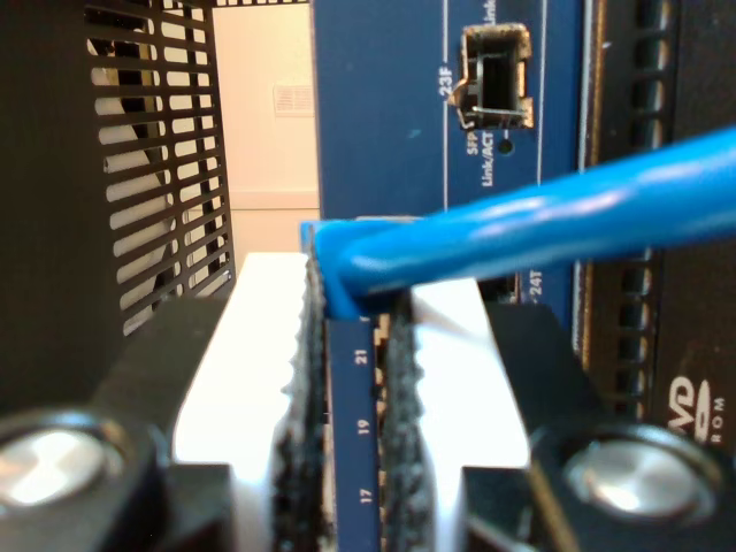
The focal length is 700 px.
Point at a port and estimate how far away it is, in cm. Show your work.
Position in the image: (489, 98)
Endpoints: (488, 25), (491, 127)
Apparent span = √((491 - 488)² + (127 - 25)²) = 102 px
Actual span ≈ 1.7 cm
Distance = focal length · actual span / apparent span = 700 · 1.7 / 102 = 11.7 cm
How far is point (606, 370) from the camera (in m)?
0.123
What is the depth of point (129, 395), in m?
0.075
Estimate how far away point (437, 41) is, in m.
0.120
